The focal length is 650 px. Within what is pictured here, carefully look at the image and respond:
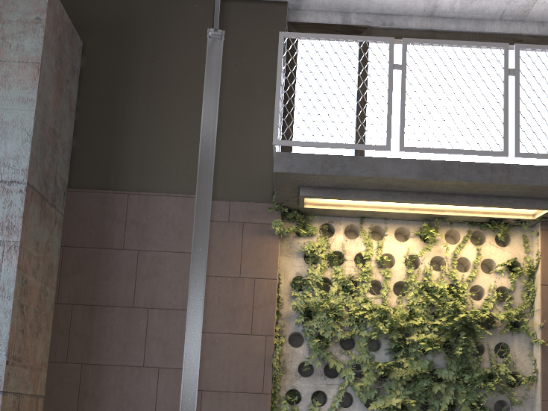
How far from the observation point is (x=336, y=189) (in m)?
5.35

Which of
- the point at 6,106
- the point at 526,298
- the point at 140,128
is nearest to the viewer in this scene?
the point at 6,106

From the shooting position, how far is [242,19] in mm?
6560

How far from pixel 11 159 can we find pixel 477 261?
396 centimetres

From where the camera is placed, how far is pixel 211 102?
8.81 feet

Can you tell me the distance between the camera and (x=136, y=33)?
6397 mm

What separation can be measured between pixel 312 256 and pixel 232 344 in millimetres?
1089

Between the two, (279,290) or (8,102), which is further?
(279,290)

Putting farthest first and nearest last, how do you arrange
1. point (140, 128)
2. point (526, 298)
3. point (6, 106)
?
point (140, 128) → point (526, 298) → point (6, 106)

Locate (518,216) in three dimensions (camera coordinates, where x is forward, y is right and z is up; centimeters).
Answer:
(564, 210, -9)

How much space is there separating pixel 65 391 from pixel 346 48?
161 inches

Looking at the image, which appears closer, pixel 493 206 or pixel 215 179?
pixel 493 206

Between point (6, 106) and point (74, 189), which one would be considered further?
point (74, 189)

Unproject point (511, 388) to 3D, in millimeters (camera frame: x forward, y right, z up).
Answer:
(5325, 2018, -1537)

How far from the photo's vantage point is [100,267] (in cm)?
567

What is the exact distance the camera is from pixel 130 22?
21.1ft

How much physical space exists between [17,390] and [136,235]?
1.64 meters

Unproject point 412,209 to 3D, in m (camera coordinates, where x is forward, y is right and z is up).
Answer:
(5.69, 1.19, -0.03)

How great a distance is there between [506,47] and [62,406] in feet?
15.1

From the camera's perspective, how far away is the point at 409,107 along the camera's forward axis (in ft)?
21.0

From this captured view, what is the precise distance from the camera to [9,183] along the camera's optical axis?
508cm

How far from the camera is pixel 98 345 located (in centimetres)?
545

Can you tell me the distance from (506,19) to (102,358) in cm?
491
